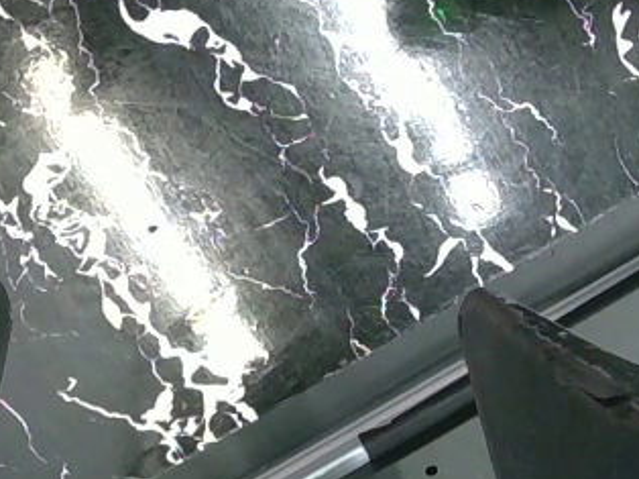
The surface at [334, 157] sits 0.345 meters from the camera.
Relative to the camera, the surface at [489, 339] sits at a depth of 0.141 meters.
Along the camera's viewing axis, the surface at [106, 369] is 0.357 meters out.
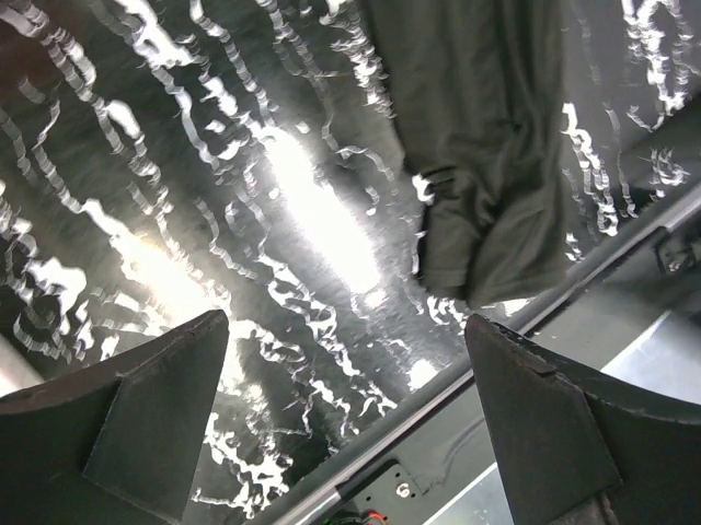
The surface at [610, 478] sits 0.068 meters from the camera.
Relative to the camera, the surface at [438, 202] sits at a depth of 0.402 meters.
Along the camera's viewing axis, the surface at [91, 407] is 0.071 meters out.
